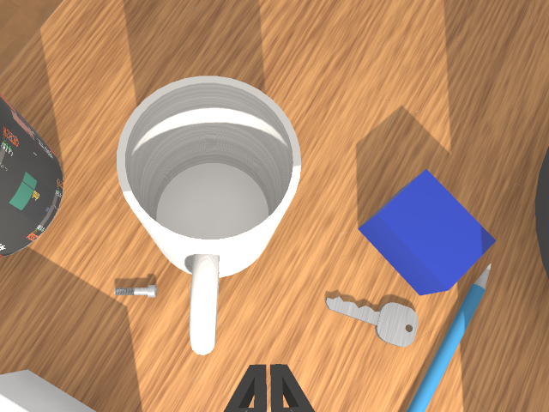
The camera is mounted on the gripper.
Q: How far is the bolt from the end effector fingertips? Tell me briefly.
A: That's about 141mm.
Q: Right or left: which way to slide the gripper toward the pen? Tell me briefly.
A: The pen? right.
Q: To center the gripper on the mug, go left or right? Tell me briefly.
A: The mug? left.
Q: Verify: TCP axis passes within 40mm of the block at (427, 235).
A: no
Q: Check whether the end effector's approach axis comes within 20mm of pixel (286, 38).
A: no
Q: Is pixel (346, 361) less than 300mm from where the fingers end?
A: yes
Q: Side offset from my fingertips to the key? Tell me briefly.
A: 61mm to the right, more or less.
